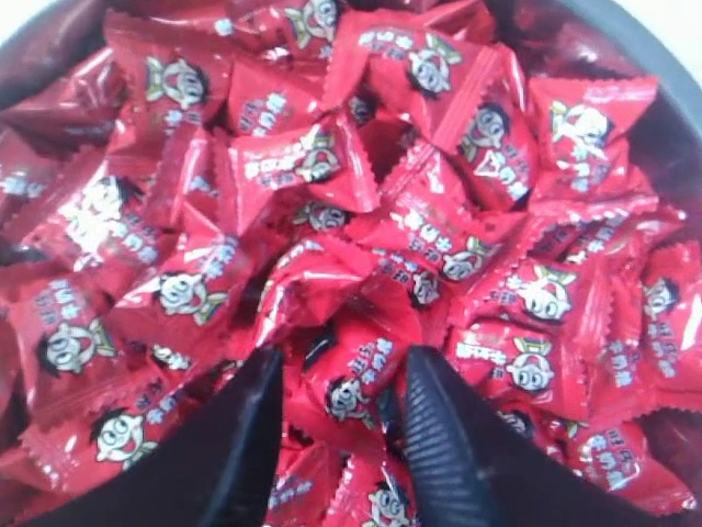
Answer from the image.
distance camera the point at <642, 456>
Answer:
152 millimeters
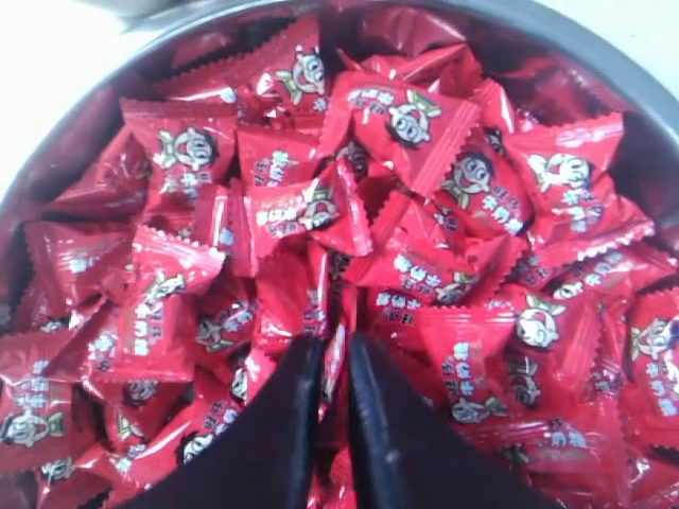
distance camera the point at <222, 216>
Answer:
153 millimeters
